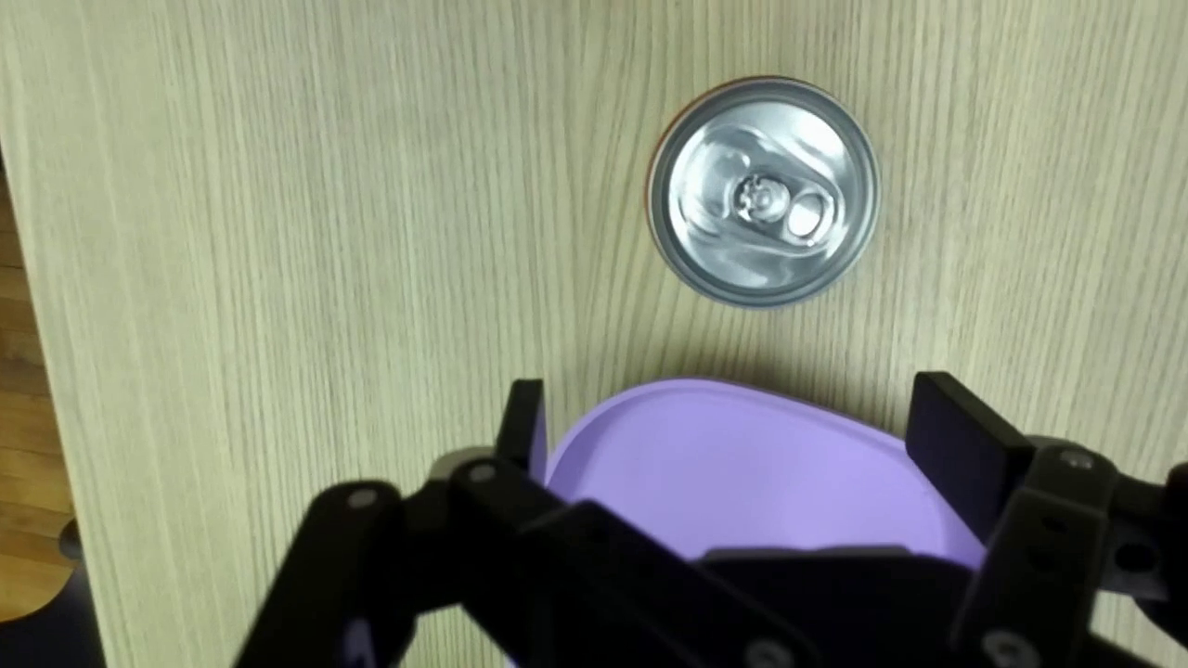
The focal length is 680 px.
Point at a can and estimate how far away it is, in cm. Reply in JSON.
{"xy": [765, 170], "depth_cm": 16.0}
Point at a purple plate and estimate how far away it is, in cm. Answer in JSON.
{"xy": [719, 462], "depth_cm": 28.6}
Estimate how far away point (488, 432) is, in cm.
30.2
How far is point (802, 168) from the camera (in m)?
0.159
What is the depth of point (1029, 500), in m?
0.094
